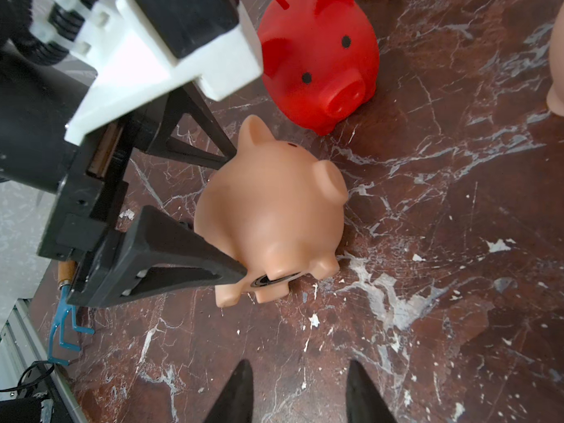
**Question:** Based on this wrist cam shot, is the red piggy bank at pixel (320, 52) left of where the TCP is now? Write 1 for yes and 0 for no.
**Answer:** 0

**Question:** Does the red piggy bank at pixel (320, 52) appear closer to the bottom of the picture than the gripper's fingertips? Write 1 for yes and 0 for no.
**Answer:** 0.

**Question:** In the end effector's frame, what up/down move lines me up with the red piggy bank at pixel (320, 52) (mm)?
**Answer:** Up by 95 mm.

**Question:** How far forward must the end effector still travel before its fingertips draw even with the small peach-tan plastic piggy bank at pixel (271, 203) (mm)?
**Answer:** 96 mm.

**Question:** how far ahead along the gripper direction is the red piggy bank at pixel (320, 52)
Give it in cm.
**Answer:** 17.0 cm.

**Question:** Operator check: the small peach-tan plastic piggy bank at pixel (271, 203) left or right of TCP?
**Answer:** Left.

